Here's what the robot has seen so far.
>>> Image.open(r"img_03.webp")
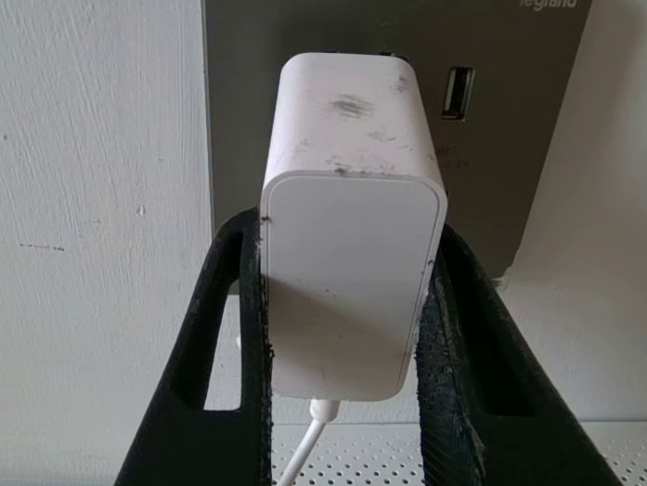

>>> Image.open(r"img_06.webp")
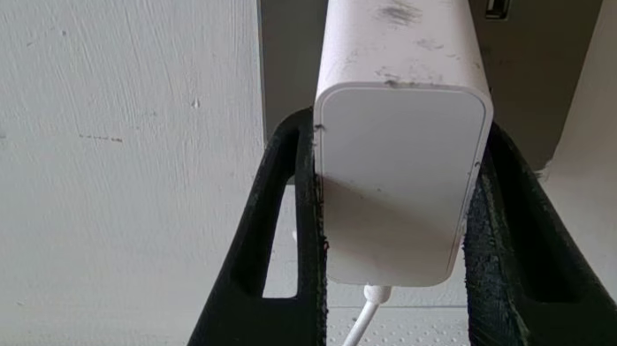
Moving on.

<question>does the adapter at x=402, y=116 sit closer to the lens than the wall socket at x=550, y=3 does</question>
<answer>Yes</answer>
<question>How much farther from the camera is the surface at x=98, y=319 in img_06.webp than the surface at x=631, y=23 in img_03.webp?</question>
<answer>3.4 inches</answer>
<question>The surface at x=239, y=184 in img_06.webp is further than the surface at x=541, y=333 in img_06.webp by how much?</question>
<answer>4.7 inches</answer>
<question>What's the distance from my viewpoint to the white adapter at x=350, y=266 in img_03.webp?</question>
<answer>4.2 inches</answer>
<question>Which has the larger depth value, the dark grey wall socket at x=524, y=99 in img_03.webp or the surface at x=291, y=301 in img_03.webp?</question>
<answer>The dark grey wall socket at x=524, y=99 in img_03.webp</answer>
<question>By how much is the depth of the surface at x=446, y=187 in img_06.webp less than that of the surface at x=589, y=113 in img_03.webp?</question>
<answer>2.1 inches</answer>
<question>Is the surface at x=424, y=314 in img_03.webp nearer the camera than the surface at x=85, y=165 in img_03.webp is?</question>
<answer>Yes</answer>
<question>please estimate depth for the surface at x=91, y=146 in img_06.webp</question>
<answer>7.3 inches</answer>
